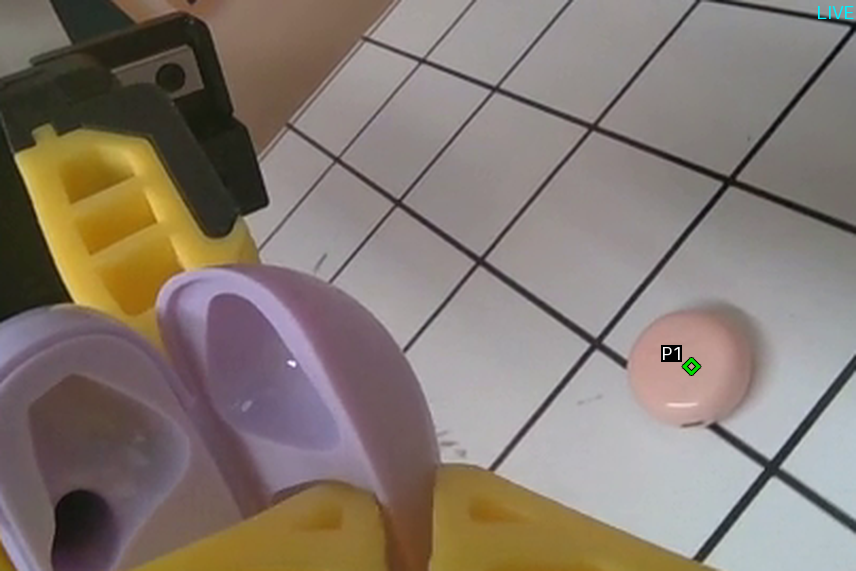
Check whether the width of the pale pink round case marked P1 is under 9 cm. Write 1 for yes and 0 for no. 1
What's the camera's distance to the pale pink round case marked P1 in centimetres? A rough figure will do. 33 cm
